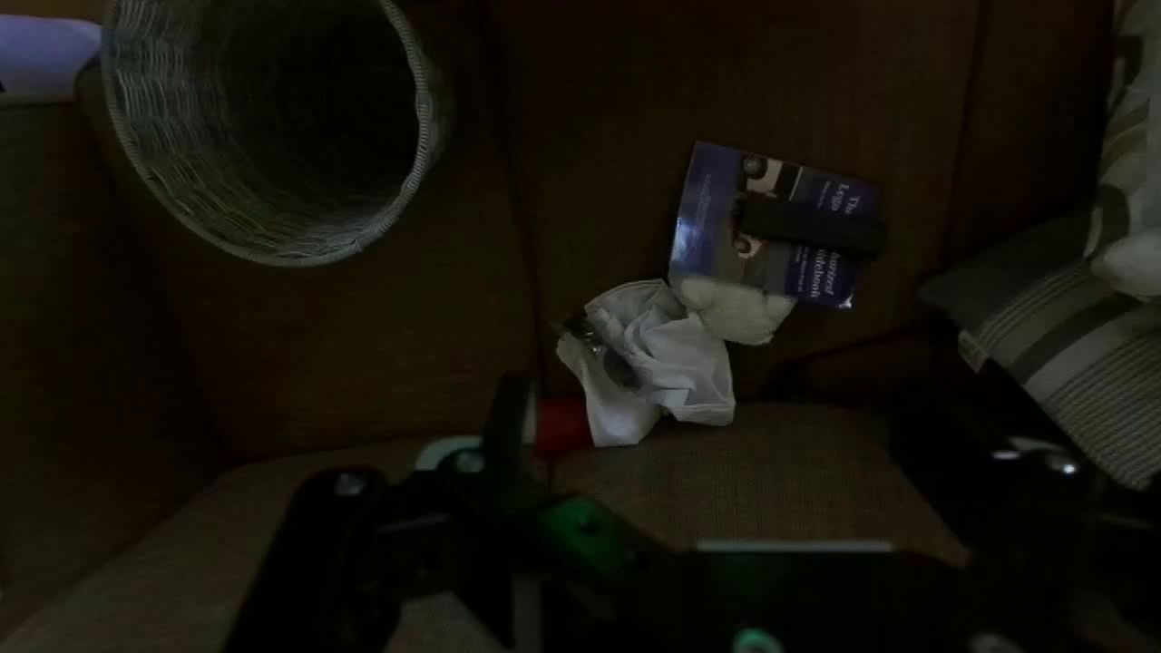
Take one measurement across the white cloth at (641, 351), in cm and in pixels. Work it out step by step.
Actual span ≈ 18.1 cm
Edges: (628, 284), (656, 421)
Apparent span = √((656 − 628)² + (421 − 284)²) = 140 px
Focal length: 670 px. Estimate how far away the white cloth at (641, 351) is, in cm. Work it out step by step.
Depth = focal length × actual span / apparent span = 670 × 18.1 / 140 = 86.6 cm
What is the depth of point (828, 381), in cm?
87.0
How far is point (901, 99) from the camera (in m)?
0.739
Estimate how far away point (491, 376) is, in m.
0.937
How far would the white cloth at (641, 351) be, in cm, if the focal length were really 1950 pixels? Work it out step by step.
Depth = focal length × actual span / apparent span = 1950 × 18.1 / 140 = 252.1 cm
